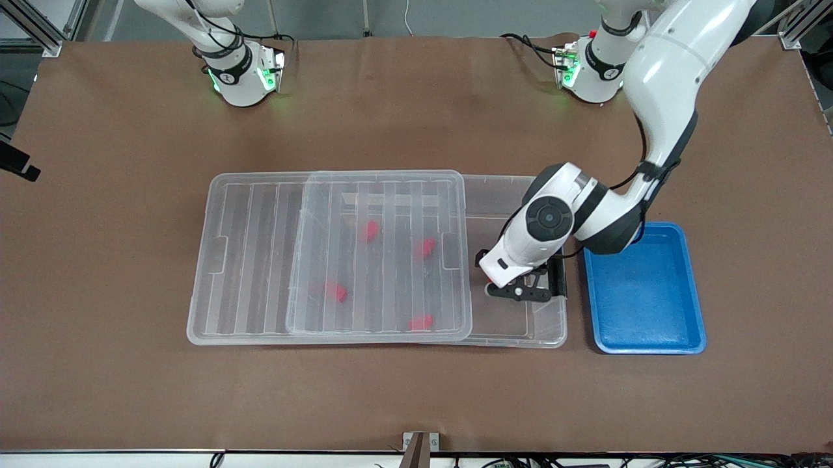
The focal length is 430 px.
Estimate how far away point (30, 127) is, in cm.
127.9
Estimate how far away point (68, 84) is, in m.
1.339
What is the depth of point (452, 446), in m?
0.952
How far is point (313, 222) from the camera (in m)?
0.959
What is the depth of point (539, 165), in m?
1.216
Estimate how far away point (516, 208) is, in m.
1.172
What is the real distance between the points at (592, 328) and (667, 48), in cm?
66.0
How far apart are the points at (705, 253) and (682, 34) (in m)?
0.725
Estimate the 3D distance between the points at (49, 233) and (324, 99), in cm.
83.6
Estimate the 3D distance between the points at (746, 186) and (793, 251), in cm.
20.1
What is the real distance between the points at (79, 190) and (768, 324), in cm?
184.6
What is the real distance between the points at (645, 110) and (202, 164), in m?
1.132
